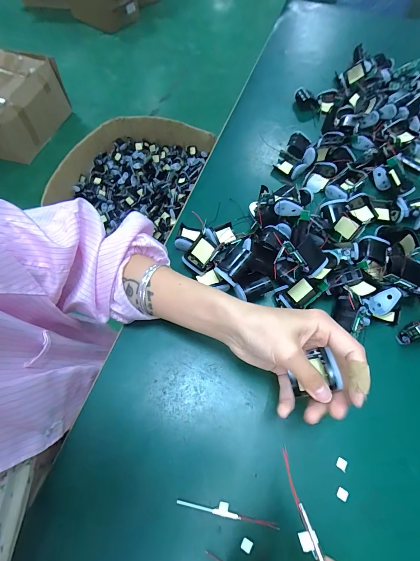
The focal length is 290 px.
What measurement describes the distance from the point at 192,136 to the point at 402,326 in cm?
105.2

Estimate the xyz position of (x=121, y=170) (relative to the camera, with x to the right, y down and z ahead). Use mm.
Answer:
(-352, -439, 1140)

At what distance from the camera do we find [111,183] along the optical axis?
1132 millimetres

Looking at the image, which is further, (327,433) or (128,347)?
(128,347)

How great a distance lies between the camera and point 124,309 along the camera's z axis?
1.015 feet

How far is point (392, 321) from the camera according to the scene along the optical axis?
0.343 metres

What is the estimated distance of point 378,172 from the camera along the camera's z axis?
0.432m

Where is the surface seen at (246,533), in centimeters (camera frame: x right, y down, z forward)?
(3.3, 22.8, 25.8)

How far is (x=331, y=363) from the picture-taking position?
0.248m

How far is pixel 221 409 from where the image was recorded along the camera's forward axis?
1.002 feet

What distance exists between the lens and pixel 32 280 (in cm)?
25.5

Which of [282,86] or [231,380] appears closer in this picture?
[231,380]

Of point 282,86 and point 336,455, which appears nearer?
point 336,455

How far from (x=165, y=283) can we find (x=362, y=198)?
31.4 cm

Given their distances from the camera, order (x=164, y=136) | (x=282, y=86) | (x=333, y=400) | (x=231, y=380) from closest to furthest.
(x=333, y=400) < (x=231, y=380) < (x=282, y=86) < (x=164, y=136)

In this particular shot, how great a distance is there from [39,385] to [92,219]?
0.577ft

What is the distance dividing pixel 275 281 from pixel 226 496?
0.746 ft

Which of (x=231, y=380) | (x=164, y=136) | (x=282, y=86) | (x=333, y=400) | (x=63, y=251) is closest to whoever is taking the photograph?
(x=333, y=400)

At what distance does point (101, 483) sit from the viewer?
275 mm

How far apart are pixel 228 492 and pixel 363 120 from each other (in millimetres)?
578

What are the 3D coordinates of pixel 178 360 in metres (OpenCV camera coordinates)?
(-0.037, 0.092, 0.329)

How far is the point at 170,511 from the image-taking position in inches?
10.38

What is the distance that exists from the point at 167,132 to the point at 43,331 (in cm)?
107.9
